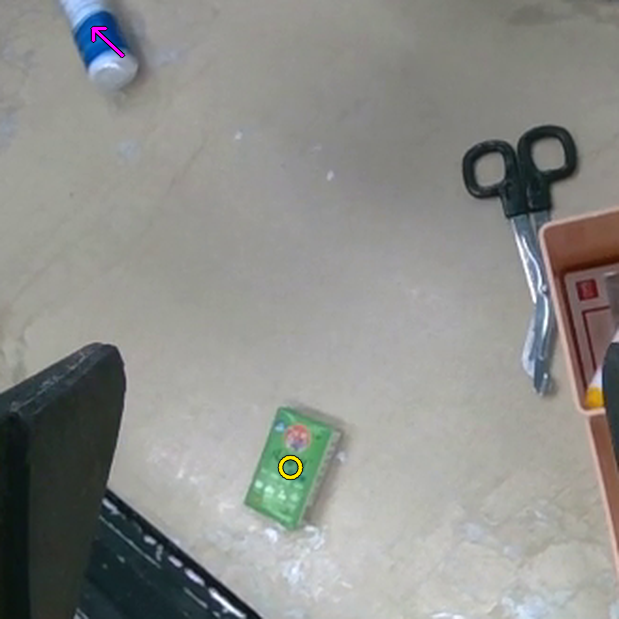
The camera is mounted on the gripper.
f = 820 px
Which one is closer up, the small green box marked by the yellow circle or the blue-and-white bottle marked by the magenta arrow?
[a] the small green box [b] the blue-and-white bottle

a

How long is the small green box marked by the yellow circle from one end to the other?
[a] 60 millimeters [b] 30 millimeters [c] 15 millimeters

a

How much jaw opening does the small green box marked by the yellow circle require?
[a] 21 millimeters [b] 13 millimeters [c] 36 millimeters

c

